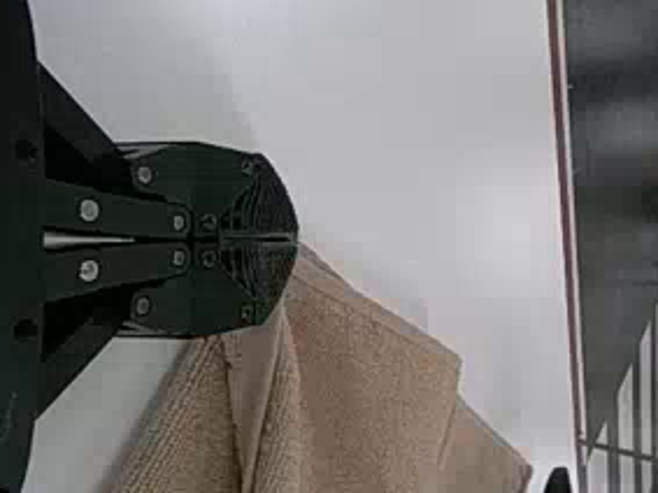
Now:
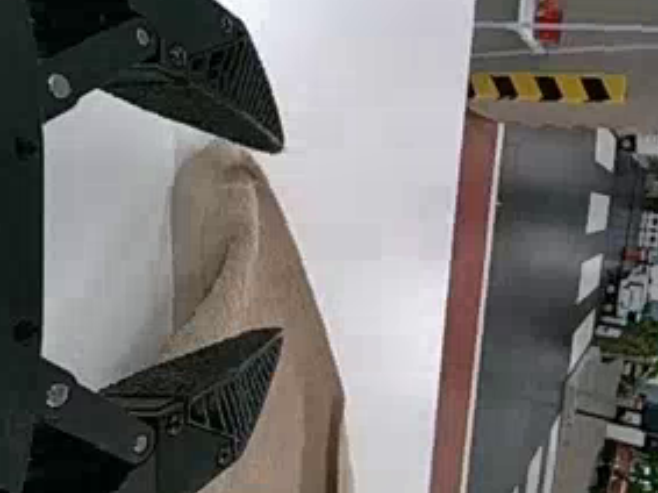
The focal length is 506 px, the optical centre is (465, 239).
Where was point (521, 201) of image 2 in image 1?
[593, 80]
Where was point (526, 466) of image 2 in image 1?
[637, 345]
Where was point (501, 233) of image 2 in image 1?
[575, 119]
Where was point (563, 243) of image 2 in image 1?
[643, 116]
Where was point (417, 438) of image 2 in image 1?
[550, 325]
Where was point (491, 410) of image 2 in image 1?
[595, 297]
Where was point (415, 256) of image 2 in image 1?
[518, 143]
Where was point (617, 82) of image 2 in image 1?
out of view
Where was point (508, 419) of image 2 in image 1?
[612, 303]
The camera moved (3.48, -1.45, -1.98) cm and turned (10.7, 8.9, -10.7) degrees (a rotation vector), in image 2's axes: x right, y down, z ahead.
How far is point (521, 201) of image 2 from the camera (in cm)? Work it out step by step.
In image 1: (593, 80)
Lens distortion: small
Without the rotation = (593, 80) rotated by (-10.7, -8.9, 10.7) degrees = (526, 199)
Disparity in x = 526 - 521 = 5 px, too small to triangulate
Depth ≈ 374.5 cm
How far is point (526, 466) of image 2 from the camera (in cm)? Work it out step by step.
In image 1: (637, 345)
Lens distortion: small
Without the rotation = (637, 345) rotated by (-10.7, -8.9, 10.7) degrees = (529, 467)
Disparity in x = 529 - 526 = 3 px, too small to triangulate
Depth ≈ 494.0 cm
